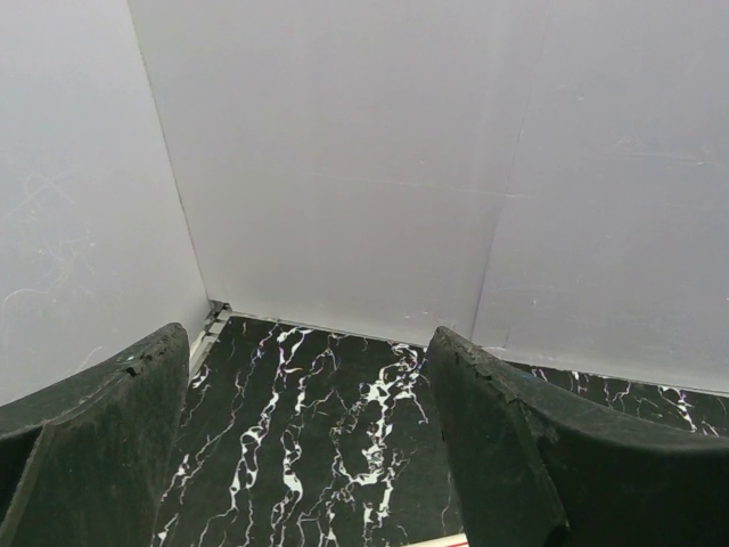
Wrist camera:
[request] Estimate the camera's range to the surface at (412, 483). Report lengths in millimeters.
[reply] 527 millimeters.
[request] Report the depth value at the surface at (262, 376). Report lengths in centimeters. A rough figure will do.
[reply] 64 centimeters.
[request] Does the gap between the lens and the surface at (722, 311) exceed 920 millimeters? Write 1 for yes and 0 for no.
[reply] 0
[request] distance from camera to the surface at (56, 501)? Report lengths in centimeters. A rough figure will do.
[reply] 7 centimeters.
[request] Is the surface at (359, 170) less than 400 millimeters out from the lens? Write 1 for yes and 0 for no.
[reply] 0
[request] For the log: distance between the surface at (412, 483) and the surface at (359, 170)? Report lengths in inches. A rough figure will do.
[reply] 14 inches.
